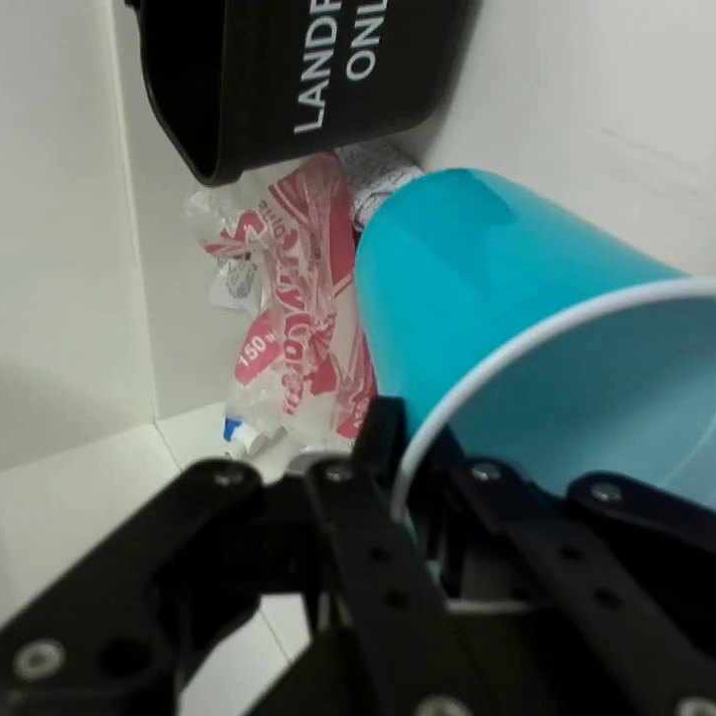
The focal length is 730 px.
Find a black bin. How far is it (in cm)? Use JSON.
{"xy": [284, 78], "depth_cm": 38.8}
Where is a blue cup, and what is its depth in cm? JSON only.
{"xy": [598, 361], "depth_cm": 19.6}
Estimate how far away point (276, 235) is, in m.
0.501
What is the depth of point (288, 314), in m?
0.534
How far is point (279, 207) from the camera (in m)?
0.496
